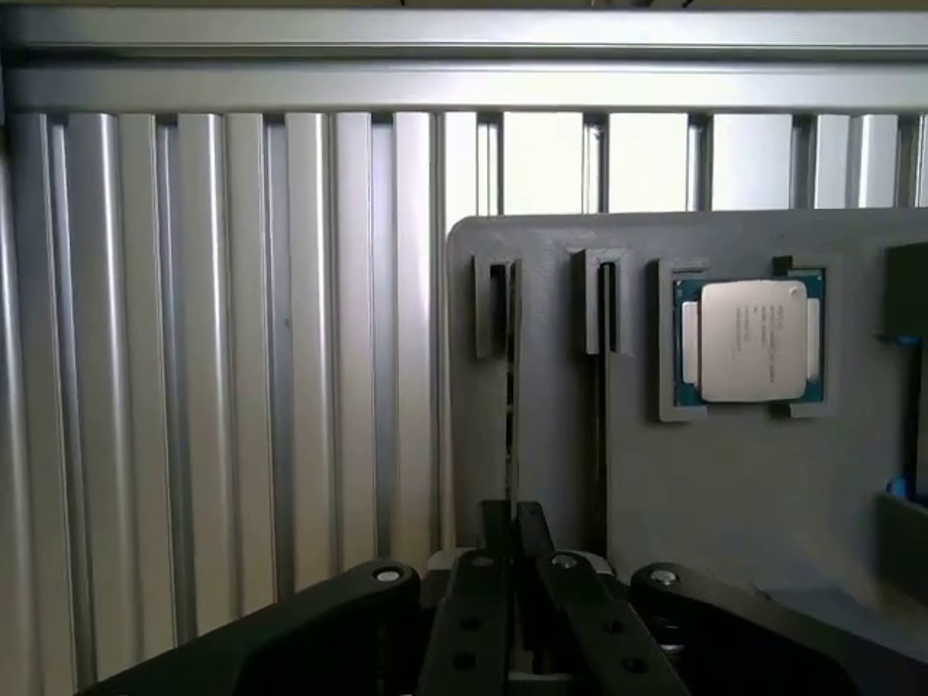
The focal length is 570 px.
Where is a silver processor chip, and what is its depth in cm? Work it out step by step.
Location: (756, 347)
Opposite edges: (751, 280), (751, 400)
Span in the image = 400 - 280 = 120 px
True span ~ 4.1 cm
Depth = focal length * true span / span in the image = 570 * 4.1 / 120 = 19.5 cm
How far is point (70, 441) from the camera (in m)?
0.217
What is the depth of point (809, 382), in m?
0.198
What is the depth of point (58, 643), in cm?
22.0
